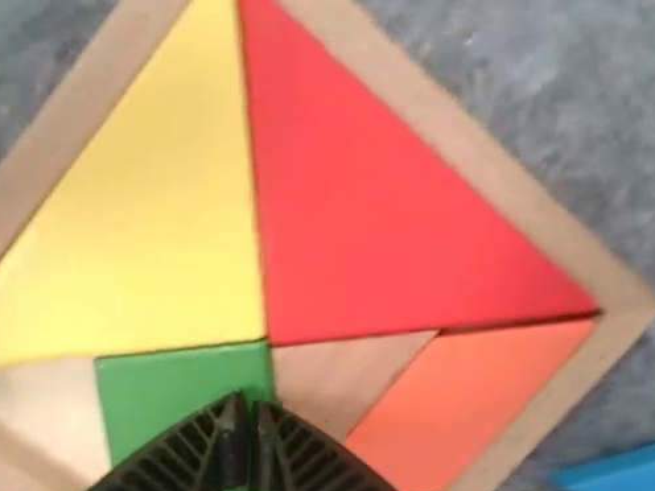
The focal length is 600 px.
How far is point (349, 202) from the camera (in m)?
0.113
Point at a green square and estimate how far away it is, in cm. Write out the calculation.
Position in the image: (171, 396)
Endpoints: (102, 412), (272, 380)
Size in the image = sqrt((272 - 102)**2 + (412 - 380)**2) = 173 px
Actual size ~ 3.5 cm
Depth = focal length * actual size / size in the image = 600 * 3.5 / 173 = 12.1 cm
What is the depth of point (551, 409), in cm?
12.4
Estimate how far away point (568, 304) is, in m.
0.119
